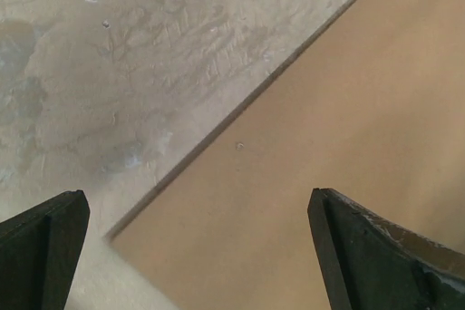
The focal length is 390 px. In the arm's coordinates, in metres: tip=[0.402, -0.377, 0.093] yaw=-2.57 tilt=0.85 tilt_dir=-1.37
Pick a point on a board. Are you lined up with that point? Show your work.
Board: at (429, 112)
Going straight down, the gripper lands at: (154, 170)
Error right in the picture ≈ 0.213 m
Error up in the picture ≈ 0.033 m
Picture right, in the arm's axes = (cos(yaw), sin(yaw)) = (cos(-2.57), sin(-2.57)) = (-0.841, -0.541)
Picture up, in the arm's axes = (-sin(yaw), cos(yaw)) = (0.541, -0.841)
Move = error right × picture right + error up × picture up = 0.213 × (-0.841, -0.541) + 0.033 × (0.541, -0.841) = (-0.161, -0.143) m
Goal = tip + move = (0.402, -0.377) + (-0.161, -0.143) = (0.241, -0.520) m
Distance to move = √((-0.161)² + (-0.143)²) = 0.215 m
Lined up (within 0.02 m)? 0.215 ≥ 0.02, so no
